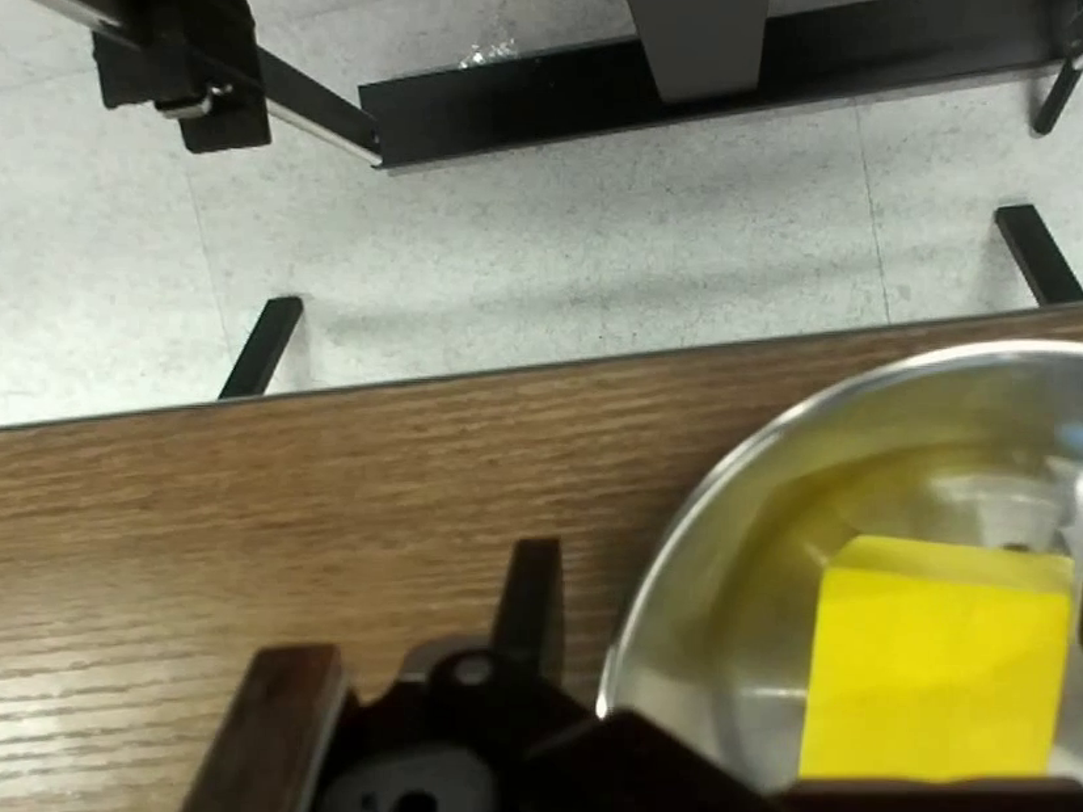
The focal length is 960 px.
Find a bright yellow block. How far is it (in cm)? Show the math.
Location: (944, 614)
Edge pixels: (813, 654), (1060, 680)
Size in the image = √((1060 - 813)² + (680 - 654)²) = 248 px
Real size ≈ 3.9 cm
Distance = focal length · real size / size in the image = 960 · 3.9 / 248 = 15.1 cm
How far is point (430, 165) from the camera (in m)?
0.87
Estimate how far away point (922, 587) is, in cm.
15.1
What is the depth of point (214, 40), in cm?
23.8
